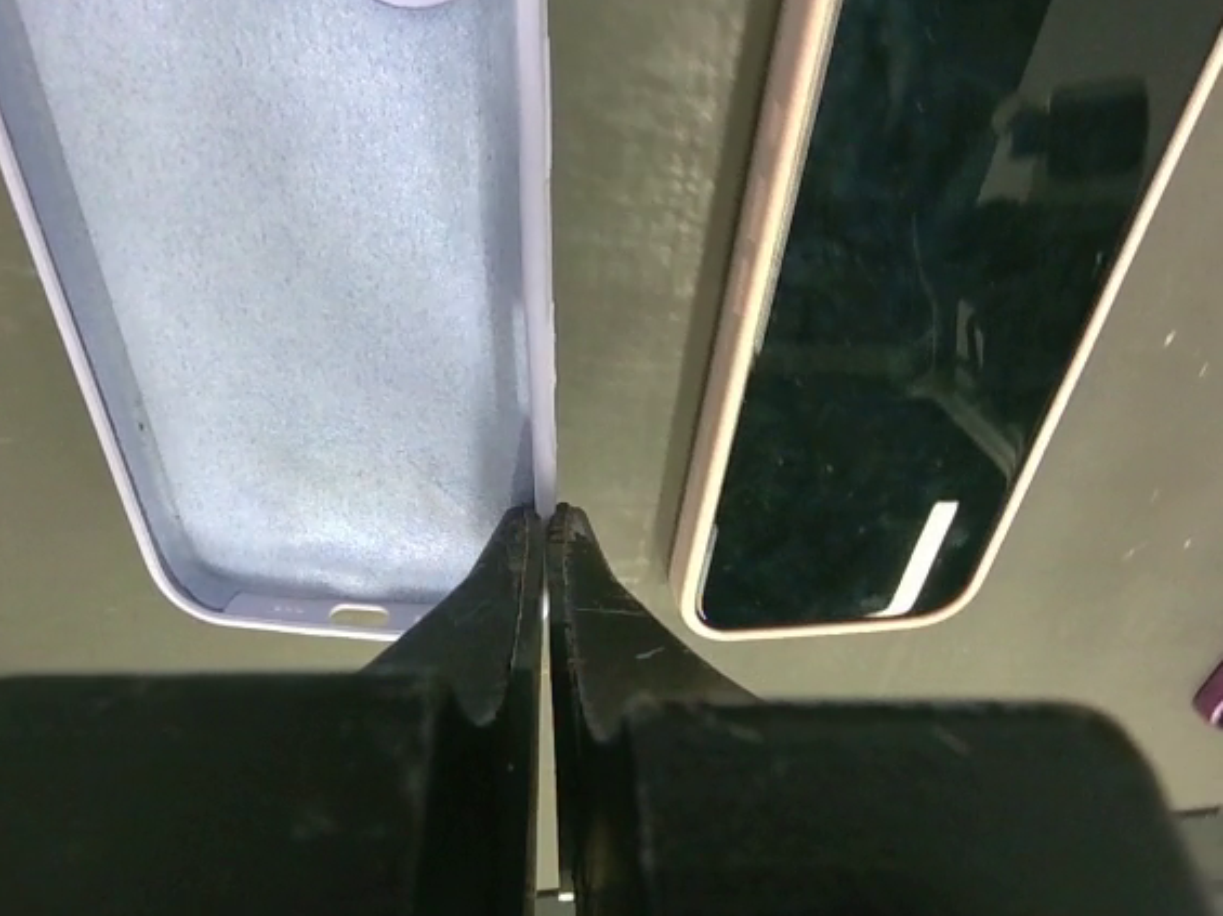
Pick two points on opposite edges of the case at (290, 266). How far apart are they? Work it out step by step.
True size ≈ 8.1 cm
Opposite edges: (39, 271), (548, 262)
Apparent size = √((548 - 39)² + (271 - 262)²) = 509 px
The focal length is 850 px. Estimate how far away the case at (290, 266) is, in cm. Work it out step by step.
Depth = focal length × true size / apparent size = 850 × 8.1 / 509 = 13.5 cm
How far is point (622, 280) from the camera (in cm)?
15.5
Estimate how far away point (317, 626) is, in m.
0.166
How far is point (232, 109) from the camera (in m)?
0.122
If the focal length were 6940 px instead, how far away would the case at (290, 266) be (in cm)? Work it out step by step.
Depth = focal length × true size / apparent size = 6940 × 8.1 / 509 = 110.4 cm
